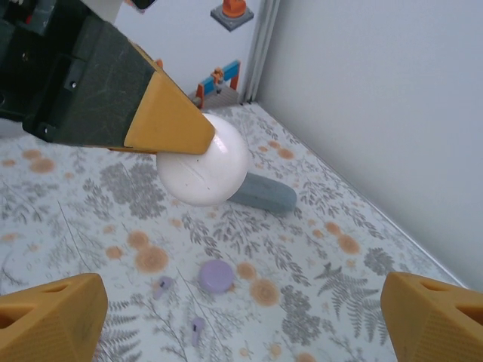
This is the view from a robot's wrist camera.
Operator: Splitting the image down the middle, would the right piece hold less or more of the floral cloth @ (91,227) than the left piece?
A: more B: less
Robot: B
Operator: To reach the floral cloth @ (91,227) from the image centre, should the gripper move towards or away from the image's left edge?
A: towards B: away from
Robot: A
